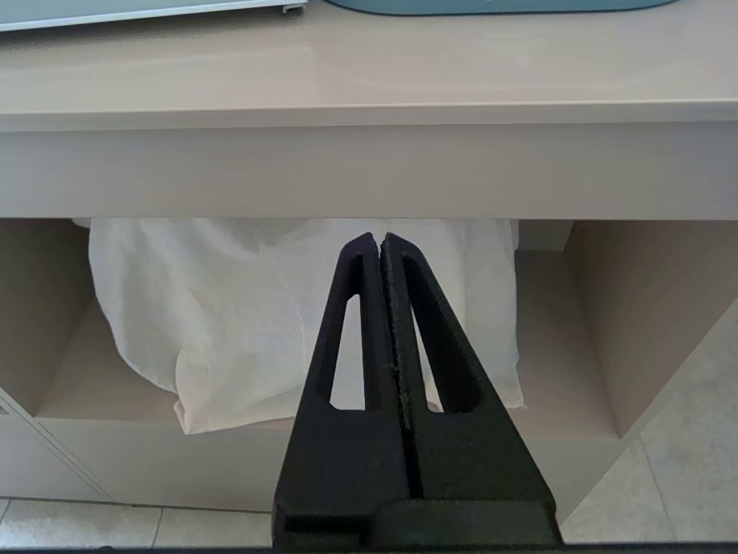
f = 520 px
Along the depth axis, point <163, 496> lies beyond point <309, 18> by 534 millimetres.
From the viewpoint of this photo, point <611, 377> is 733 millimetres away.
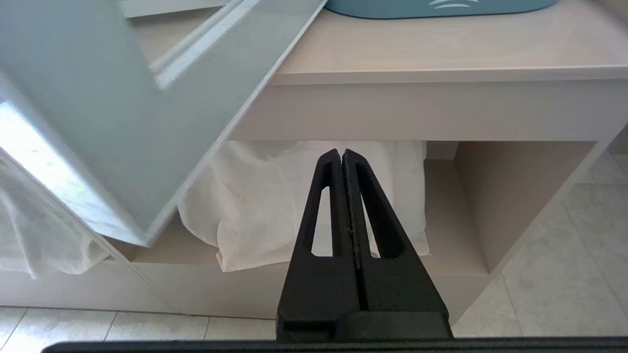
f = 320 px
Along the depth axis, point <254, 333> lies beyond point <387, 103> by 643 millimetres.
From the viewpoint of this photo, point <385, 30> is 386 millimetres away.
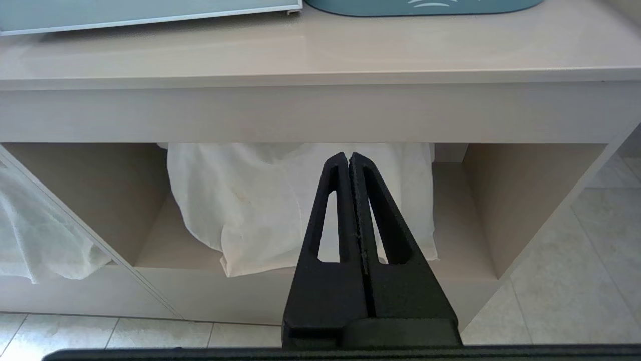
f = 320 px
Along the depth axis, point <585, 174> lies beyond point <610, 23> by 73 millimetres.
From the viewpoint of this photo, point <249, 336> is 1021 millimetres away.
